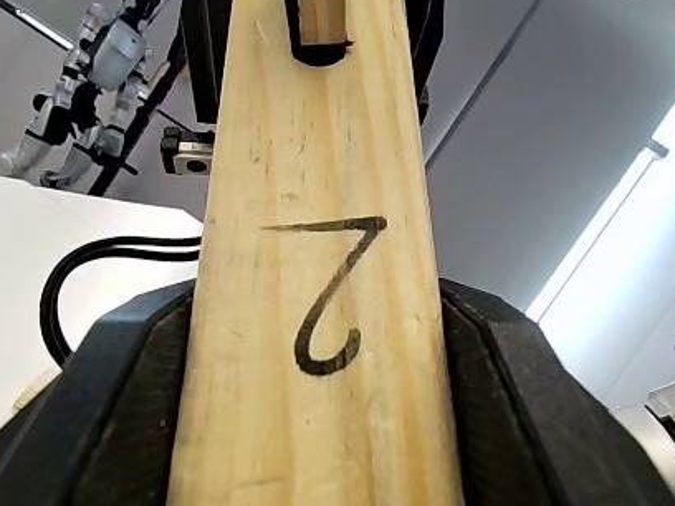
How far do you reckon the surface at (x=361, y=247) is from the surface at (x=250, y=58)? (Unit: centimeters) ~5.2 cm
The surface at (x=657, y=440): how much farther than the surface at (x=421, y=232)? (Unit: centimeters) ~15.5 cm
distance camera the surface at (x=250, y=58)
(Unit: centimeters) ~10.7 cm
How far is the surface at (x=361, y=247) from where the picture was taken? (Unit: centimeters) ~8.4 cm
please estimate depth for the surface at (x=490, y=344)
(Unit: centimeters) ~7.0 cm
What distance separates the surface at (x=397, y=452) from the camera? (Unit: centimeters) ~6.9 cm
